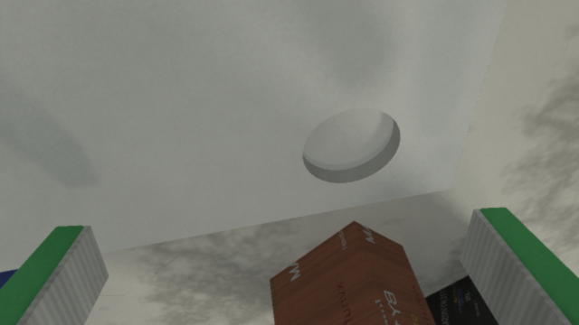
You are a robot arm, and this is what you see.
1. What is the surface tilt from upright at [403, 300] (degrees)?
about 0 degrees
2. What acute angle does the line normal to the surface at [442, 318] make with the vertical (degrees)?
about 54 degrees
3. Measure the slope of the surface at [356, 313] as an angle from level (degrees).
about 90 degrees
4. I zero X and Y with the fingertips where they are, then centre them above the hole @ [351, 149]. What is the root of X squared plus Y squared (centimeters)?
about 3 cm
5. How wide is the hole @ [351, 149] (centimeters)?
about 3 cm
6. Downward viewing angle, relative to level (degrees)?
about 45 degrees
